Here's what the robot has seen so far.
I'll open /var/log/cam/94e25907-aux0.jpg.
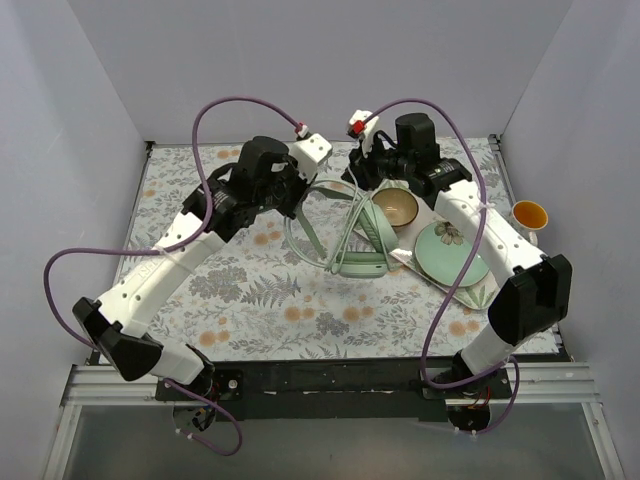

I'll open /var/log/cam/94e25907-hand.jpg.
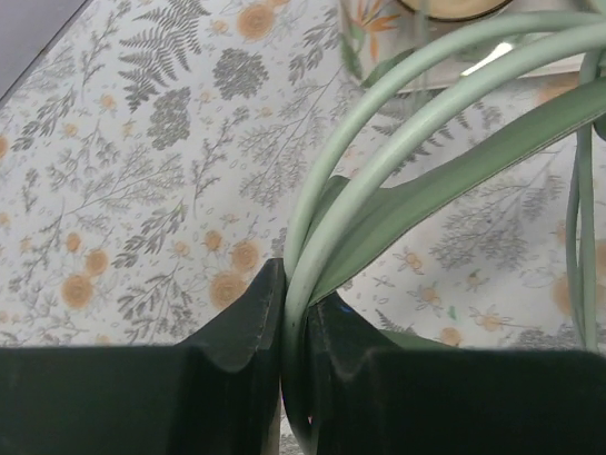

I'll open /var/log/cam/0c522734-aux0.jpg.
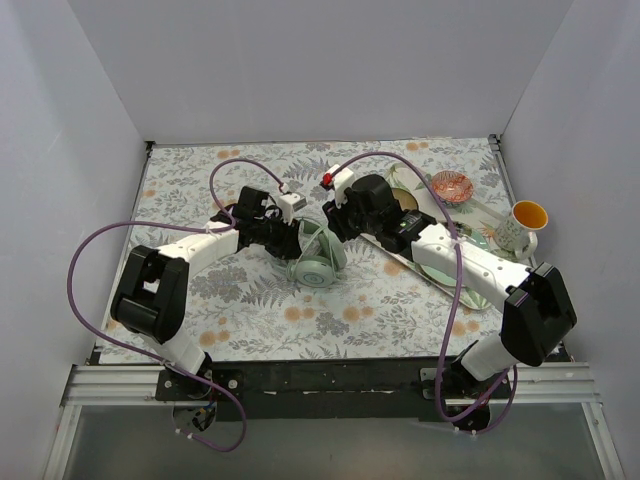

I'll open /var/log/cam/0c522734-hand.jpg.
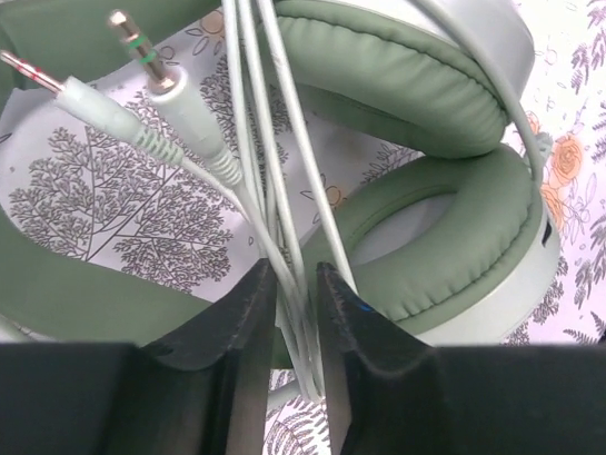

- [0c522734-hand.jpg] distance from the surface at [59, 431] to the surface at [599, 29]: 35.2 cm.
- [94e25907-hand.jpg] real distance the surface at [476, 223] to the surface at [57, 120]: 48.1 cm.
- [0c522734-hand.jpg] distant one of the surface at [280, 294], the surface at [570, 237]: The surface at [570, 237].
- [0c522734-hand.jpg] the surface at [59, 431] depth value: 3.1 cm.
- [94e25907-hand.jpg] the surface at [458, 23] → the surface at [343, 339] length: 34.7 cm.
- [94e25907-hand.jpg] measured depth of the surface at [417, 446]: 3.0 cm.
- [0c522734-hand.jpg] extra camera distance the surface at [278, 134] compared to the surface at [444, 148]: 5.7 cm.
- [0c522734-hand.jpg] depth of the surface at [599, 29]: 27.6 cm.
